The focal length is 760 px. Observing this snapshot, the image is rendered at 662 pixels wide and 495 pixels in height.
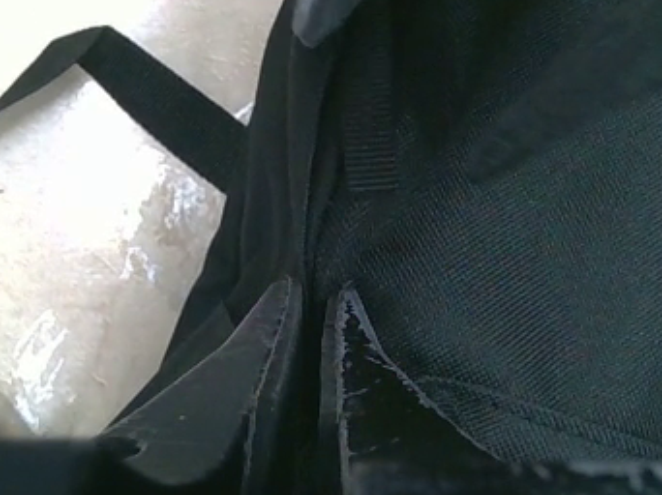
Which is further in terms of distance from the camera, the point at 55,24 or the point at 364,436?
the point at 55,24

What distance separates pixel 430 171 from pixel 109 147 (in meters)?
0.156

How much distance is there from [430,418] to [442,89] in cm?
9.3

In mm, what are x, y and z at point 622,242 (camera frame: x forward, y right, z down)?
(177, 69, -1)

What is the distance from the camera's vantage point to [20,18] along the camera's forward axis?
0.887ft

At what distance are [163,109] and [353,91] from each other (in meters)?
0.143

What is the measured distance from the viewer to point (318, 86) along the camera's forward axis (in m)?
0.154

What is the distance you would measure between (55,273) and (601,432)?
19.4 cm

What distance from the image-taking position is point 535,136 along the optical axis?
13.2 centimetres

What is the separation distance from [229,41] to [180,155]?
0.048 metres

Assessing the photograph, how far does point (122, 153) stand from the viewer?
0.917 feet

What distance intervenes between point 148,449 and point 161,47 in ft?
0.752

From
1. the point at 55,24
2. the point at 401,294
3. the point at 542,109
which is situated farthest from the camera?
the point at 55,24

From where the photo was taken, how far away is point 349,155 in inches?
6.07

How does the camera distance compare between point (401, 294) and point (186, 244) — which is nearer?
point (401, 294)

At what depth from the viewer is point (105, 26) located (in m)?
0.275

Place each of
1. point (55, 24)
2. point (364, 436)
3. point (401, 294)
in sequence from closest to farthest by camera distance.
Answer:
1. point (364, 436)
2. point (401, 294)
3. point (55, 24)

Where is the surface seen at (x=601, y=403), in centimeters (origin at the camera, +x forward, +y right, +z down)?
(17.3, 6.2, 3.5)

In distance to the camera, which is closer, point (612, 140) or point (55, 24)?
point (612, 140)

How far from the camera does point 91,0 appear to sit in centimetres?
27.5

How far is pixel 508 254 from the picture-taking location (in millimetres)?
168

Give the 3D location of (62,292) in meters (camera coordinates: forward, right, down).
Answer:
(0.277, -0.097, 0.016)

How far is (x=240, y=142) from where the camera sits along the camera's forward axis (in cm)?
28.5
